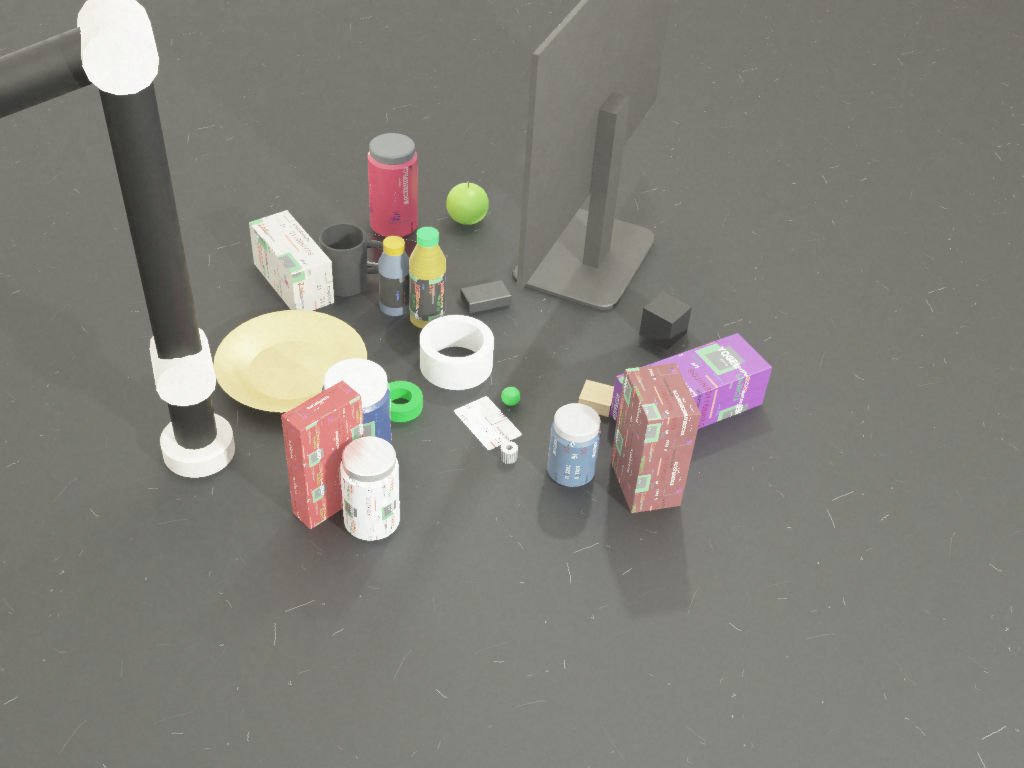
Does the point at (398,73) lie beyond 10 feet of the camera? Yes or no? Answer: no
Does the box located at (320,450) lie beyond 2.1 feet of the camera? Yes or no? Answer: yes
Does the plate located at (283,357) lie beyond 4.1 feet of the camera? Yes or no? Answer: yes
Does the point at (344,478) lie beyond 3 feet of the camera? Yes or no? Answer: yes
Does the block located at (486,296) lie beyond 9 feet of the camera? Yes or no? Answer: no
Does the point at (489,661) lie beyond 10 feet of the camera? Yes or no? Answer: no
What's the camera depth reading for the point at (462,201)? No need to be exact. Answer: 6 feet
